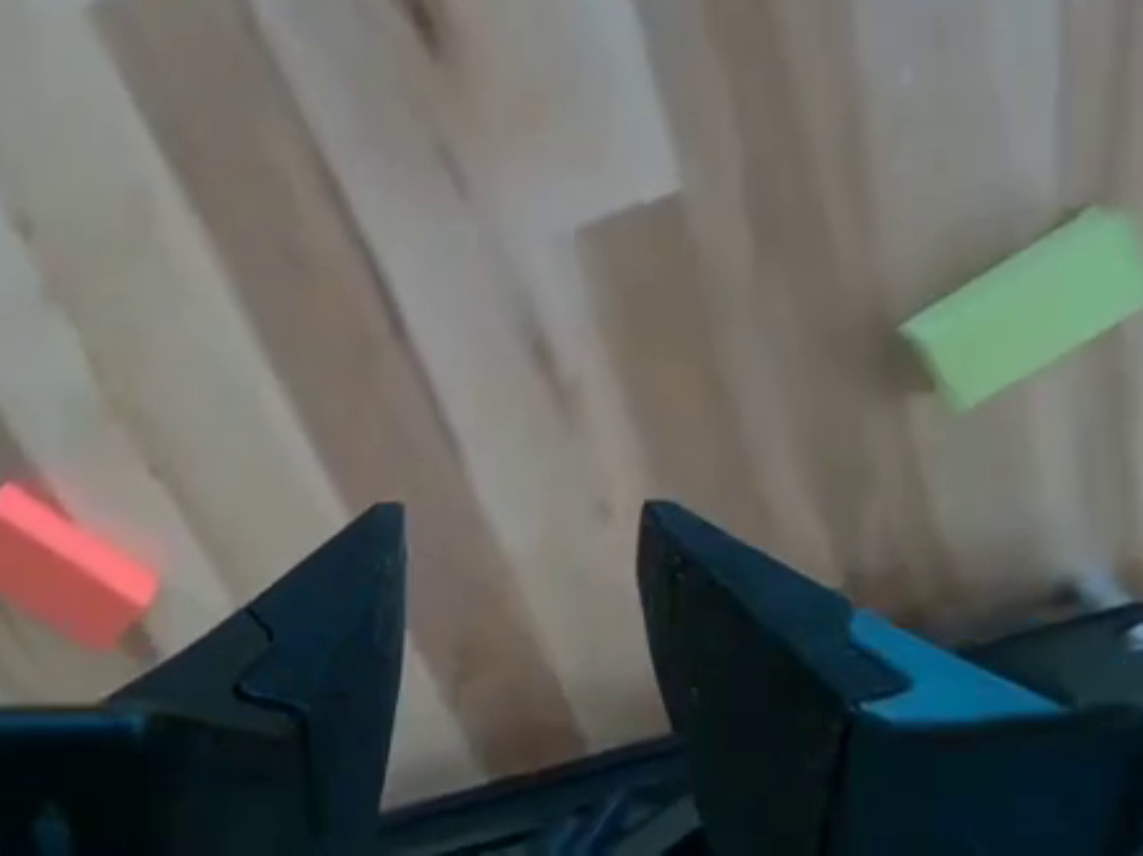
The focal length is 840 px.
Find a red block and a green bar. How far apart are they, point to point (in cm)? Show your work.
Red block: pixel (53, 562), depth ≈ 27.2 cm
Green bar: pixel (1025, 309), depth ≈ 23.5 cm
Offset across the image ≈ 30.3 cm
Depth offset = 27.2 − 23.5 = 3.7 cm
Straight-line distance = √(offset across the image² + depth offset²) = √(30.3² + 3.7²) = 30.5 cm
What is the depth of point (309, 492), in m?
0.279
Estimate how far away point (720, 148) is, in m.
0.234
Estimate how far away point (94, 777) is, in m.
0.036
